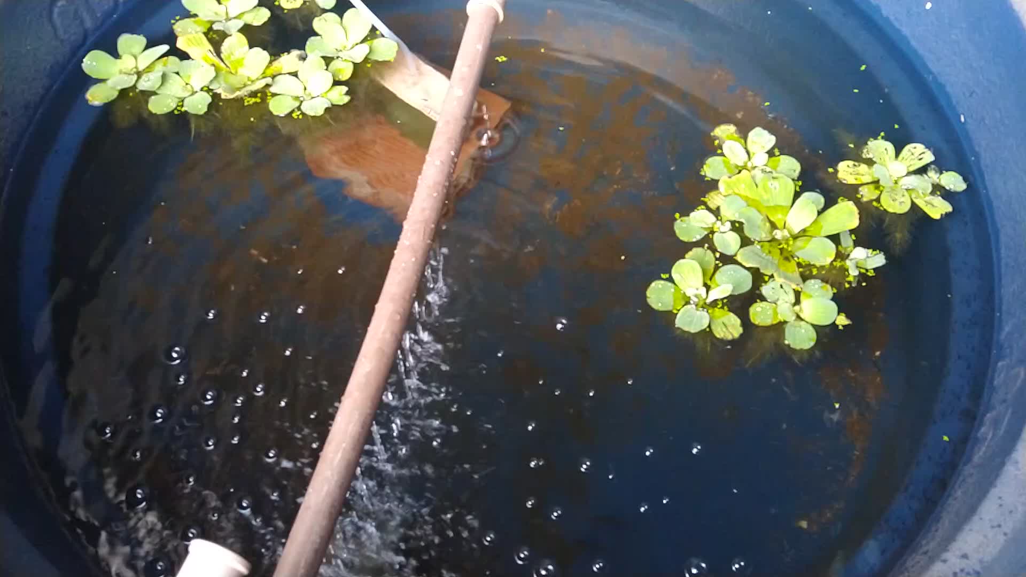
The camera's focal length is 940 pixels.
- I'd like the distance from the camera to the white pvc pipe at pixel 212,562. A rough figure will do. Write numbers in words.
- forty-seven centimetres
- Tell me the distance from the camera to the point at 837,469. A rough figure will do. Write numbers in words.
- sixty-six centimetres
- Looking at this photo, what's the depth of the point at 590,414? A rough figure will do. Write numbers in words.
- sixty-eight centimetres
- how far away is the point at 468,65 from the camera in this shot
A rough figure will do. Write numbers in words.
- sixty-two centimetres
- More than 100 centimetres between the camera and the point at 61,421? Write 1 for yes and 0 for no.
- 0
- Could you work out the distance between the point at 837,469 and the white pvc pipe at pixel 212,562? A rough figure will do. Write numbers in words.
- forty-three centimetres
